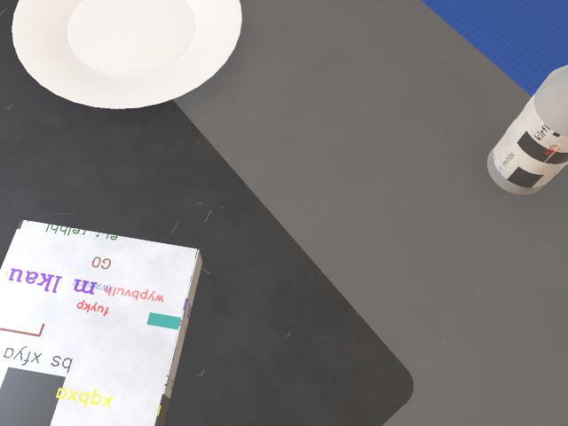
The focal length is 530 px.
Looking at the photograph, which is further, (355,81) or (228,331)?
(355,81)

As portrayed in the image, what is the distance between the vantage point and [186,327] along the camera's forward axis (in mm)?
444

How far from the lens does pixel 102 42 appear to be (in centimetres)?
56.3

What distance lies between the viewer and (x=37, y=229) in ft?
1.447

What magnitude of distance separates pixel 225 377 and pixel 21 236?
203 mm

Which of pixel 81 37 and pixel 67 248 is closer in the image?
pixel 67 248

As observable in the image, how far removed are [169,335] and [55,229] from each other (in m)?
0.133

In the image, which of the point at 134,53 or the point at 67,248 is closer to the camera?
the point at 67,248

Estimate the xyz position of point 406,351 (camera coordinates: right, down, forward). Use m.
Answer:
(0.103, 0.116, 0.448)

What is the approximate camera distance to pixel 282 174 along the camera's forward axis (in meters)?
0.514

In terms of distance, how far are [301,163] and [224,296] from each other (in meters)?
0.151

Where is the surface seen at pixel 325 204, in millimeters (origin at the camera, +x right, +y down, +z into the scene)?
(39, -8, 502)

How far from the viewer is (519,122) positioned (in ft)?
1.523

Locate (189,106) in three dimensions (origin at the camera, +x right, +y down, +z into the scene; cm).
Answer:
(-9.6, -10.9, 54.2)

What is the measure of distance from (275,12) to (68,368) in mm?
426

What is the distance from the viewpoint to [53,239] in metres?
0.438

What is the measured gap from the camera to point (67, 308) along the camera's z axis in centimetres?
41.5

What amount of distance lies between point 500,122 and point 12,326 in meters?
0.489

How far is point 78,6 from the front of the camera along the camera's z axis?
1.910 ft

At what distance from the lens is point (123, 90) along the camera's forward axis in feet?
1.737

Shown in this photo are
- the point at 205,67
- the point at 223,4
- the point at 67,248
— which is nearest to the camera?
the point at 67,248

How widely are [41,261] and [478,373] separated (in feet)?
1.212

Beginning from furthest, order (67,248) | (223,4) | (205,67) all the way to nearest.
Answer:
(223,4) → (205,67) → (67,248)
